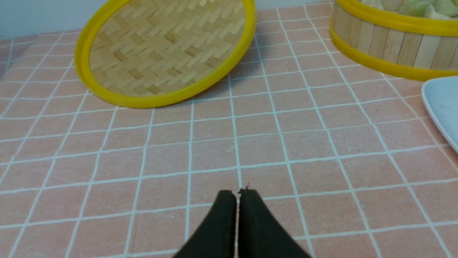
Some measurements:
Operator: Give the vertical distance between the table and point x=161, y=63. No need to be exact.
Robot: 17 millimetres
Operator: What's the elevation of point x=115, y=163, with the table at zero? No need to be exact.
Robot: 0 millimetres
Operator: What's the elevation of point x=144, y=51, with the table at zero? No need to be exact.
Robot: 30 millimetres
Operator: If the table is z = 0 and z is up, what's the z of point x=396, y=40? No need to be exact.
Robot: 45 millimetres
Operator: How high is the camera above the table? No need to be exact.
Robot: 232 millimetres
